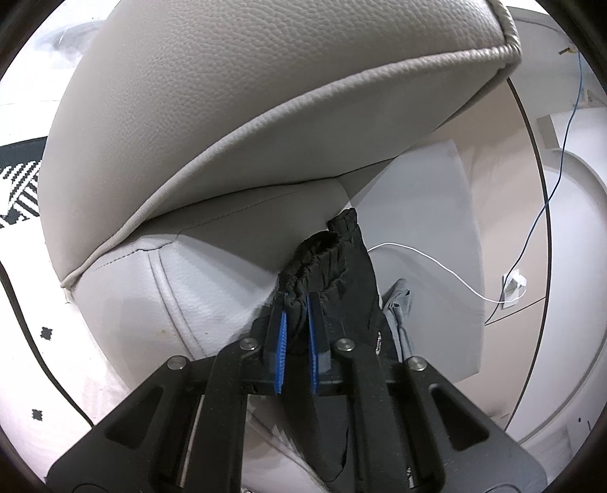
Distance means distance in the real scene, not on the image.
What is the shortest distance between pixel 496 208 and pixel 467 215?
0.27 meters

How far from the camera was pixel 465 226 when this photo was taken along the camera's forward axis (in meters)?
0.71

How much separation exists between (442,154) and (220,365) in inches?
35.56

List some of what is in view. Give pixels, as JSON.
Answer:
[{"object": "elastic waistband", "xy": [322, 246]}, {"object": "pale leather sofa", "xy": [159, 288]}, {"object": "wall socket", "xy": [513, 284]}, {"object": "big cushion", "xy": [265, 94]}, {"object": "blue wire", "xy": [562, 151]}, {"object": "thin white cable", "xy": [449, 270]}]

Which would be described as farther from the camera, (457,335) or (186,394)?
(457,335)

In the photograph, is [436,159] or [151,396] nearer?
[151,396]

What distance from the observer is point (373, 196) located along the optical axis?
79.7 centimetres

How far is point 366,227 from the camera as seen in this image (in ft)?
2.69

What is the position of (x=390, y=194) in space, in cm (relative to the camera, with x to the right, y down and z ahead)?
(32.1, -18.1, 77.9)

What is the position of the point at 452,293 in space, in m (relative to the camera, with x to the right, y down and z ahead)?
(0.602, 0.193, 0.764)

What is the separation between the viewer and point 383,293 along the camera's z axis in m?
0.84

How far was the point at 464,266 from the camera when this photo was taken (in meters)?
0.74

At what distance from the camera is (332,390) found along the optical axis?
6.7cm

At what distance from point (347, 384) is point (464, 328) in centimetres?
102.2

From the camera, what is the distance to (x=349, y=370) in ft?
0.22

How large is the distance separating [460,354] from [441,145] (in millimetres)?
885

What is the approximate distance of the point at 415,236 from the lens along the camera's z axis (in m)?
0.78

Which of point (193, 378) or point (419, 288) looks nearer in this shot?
point (193, 378)
